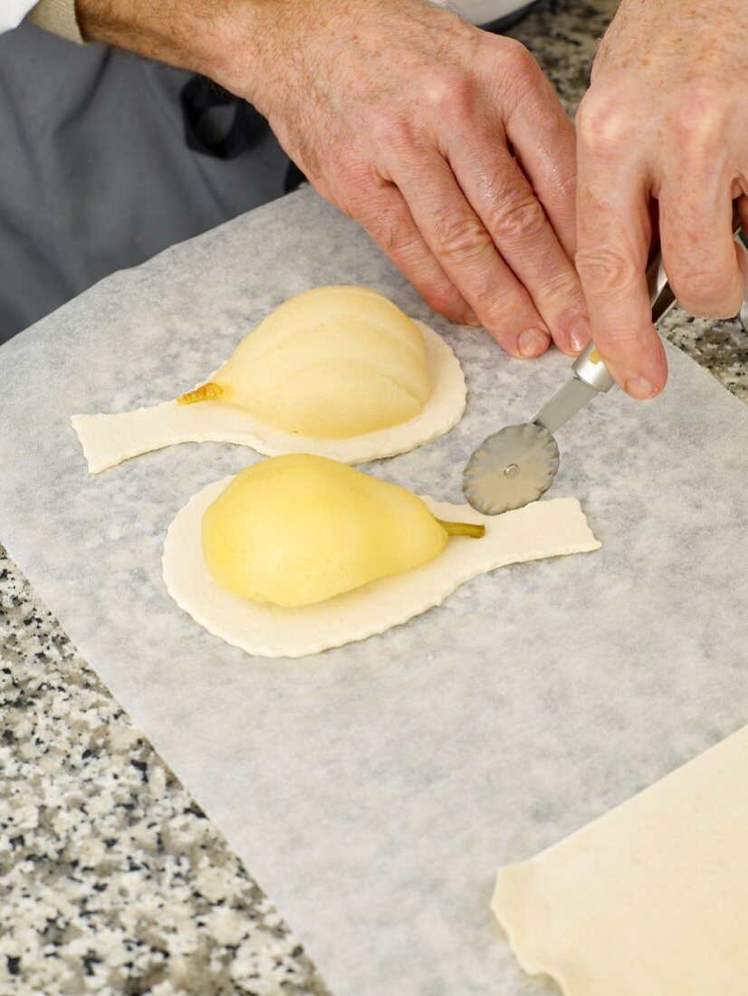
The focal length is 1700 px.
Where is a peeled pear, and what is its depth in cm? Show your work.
Position in the image: (315, 531)
Opposite edges: (201, 535), (484, 527)
Apparent span = √((484 - 201)² + (535 - 527)²) = 283 px
Real span ≈ 9.5 cm
Depth = focal length · real span / apparent span = 1700 · 9.5 / 283 = 57.1 cm
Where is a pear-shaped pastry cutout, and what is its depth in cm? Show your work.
Position in the image: (340, 553)
Opposite edges: (163, 568), (590, 531)
Apparent span = √((590 - 163)² + (568 - 531)²) = 429 px
Real span ≈ 14.6 cm
Depth = focal length · real span / apparent span = 1700 · 14.6 / 429 = 57.9 cm
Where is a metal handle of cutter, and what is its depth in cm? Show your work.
Position in the image: (659, 310)
Opposite edges: (585, 382), (666, 274)
Apparent span = √((666 - 585)² + (382 - 274)²) = 135 px
Real span ≈ 4.6 cm
Depth = focal length · real span / apparent span = 1700 · 4.6 / 135 = 57.9 cm
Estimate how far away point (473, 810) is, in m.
0.526
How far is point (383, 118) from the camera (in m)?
0.672
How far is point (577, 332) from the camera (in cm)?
67.1
